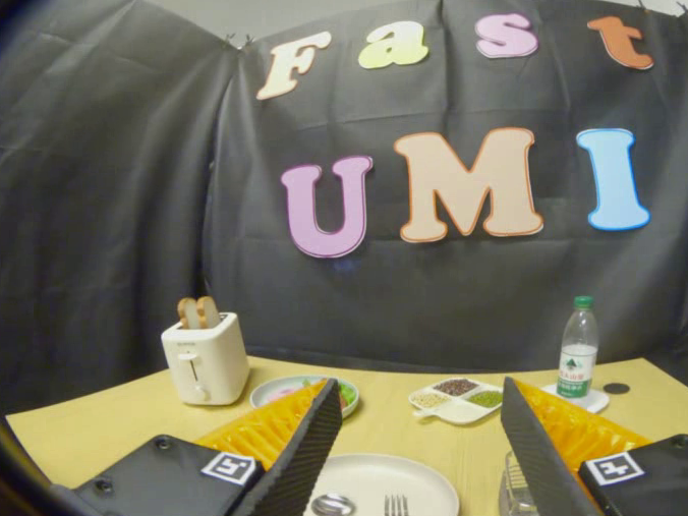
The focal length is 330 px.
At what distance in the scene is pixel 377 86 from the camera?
83.7 cm

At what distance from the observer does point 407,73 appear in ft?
2.617

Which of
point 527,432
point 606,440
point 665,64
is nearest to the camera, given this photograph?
point 606,440

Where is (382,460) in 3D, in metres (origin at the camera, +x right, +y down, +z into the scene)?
(0.030, 0.297, 0.353)

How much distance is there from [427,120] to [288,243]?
21.40 inches

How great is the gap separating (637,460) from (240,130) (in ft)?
4.060

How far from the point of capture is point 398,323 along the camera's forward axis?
82.7 centimetres

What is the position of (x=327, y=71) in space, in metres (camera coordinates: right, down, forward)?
(-0.094, -0.670, 0.910)

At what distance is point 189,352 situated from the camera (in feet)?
1.826

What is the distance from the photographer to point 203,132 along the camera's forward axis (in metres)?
1.092

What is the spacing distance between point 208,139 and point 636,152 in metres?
1.369

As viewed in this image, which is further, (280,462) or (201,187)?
(201,187)

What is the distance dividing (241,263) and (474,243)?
0.706m

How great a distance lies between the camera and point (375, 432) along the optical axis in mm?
465

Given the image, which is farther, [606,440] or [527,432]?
[527,432]

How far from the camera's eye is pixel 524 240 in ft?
2.252

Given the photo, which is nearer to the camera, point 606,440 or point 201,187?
point 606,440

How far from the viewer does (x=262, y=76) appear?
102.6cm

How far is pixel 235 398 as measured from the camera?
22.86 inches

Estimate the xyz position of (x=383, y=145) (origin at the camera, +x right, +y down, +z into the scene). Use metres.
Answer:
(0.090, -0.341, 0.831)

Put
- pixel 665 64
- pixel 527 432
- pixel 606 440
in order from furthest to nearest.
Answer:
pixel 665 64, pixel 527 432, pixel 606 440

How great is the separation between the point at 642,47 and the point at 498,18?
0.469 meters

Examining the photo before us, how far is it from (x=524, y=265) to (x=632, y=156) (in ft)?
1.443
